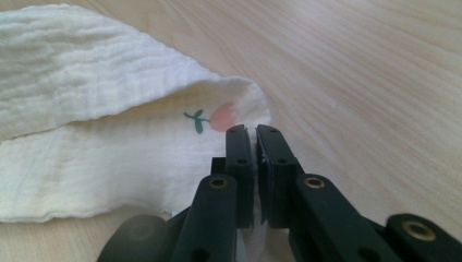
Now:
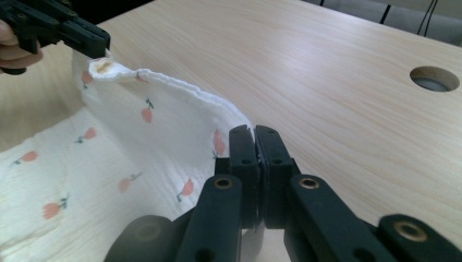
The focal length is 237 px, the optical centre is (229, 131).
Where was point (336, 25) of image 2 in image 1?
out of view
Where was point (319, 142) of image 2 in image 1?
[418, 53]
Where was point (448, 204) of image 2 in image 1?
out of view
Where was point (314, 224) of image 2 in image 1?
on the gripper
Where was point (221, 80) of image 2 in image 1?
out of view
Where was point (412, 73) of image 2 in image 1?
out of view
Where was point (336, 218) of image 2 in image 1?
on the gripper
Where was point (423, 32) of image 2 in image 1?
out of view
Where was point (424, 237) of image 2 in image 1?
on the gripper
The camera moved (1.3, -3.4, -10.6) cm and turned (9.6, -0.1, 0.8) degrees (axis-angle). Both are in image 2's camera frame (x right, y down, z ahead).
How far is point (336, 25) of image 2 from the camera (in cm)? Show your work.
In image 1: out of view, so can't triangulate
Depth ≈ 38.4 cm
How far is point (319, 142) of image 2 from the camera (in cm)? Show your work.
In image 1: (418, 53)
Lens distortion: small
Without the rotation = (418, 53) rotated by (-9.6, 0.1, -0.8) degrees = (410, 93)
Parallax in x = 410 - 319 = 91 px
Pixels from centre = 410 - 229 = 181 px
Depth = (focal length · move right - pixels from centre · move ahead) / parallax = (237 · 1.3 - 181 · (-10.6)) / 91 = (308.1 - (-1918.6)) / 91 = 2226.7 / 91 = 24.5 cm
